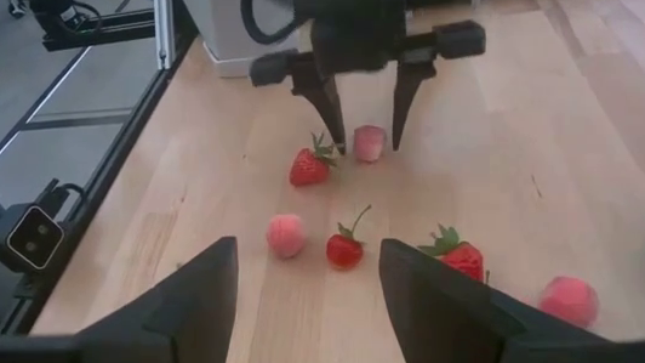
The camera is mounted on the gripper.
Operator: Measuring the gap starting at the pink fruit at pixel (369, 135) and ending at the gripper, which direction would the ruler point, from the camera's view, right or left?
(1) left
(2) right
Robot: (1)
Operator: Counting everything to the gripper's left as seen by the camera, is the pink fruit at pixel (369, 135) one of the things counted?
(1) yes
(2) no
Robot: (2)
